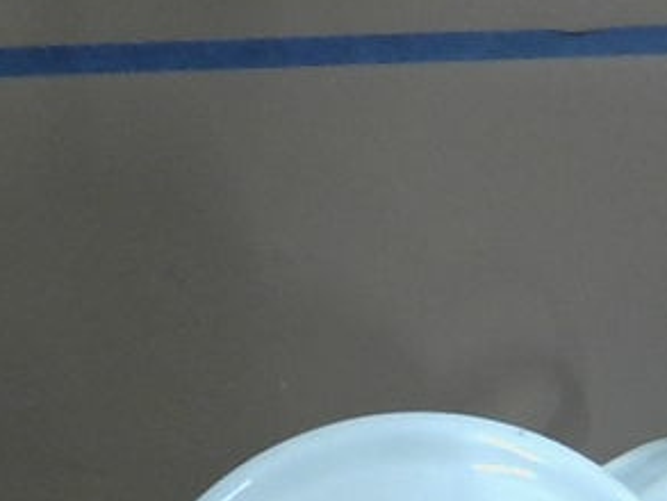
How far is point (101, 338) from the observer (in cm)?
34.5

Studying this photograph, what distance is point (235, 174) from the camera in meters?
0.349

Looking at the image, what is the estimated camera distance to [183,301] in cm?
34.6

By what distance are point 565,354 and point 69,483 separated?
16.7cm

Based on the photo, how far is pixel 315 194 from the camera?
349 millimetres

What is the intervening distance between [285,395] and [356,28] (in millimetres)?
123

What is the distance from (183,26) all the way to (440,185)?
0.099 m

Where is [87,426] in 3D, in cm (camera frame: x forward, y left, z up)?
(34.3, 8.0, -5.7)

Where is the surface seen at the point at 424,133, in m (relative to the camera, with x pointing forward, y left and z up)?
(0.350, -0.030, 0.038)

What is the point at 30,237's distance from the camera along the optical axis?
0.348 m

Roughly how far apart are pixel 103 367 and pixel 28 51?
4.19 inches

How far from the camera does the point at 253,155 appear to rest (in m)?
0.350

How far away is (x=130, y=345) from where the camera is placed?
34.5 cm

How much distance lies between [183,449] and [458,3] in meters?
0.172

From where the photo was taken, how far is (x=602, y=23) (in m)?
0.353

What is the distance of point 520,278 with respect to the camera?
34.6 centimetres

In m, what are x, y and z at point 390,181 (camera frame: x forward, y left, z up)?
(0.349, -0.019, 0.023)

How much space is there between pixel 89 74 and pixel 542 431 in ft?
0.620
